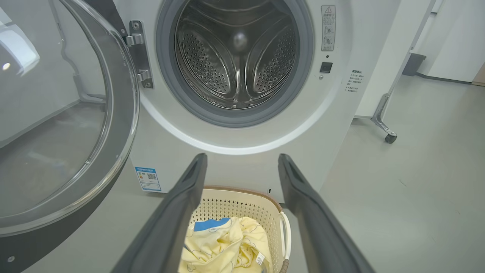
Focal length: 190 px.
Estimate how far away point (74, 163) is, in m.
0.281
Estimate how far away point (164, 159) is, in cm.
54.0
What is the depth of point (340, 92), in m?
0.404
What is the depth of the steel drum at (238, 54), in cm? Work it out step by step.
Physical size ≈ 25.9 cm
Opposite edges: (176, 53), (295, 56)
Size in the image = √((295 − 176)² + (56 − 53)²) = 119 px
Distance from the camera = focal length × physical size / size in the image = 190 × 25.9 / 119 = 41.4 cm
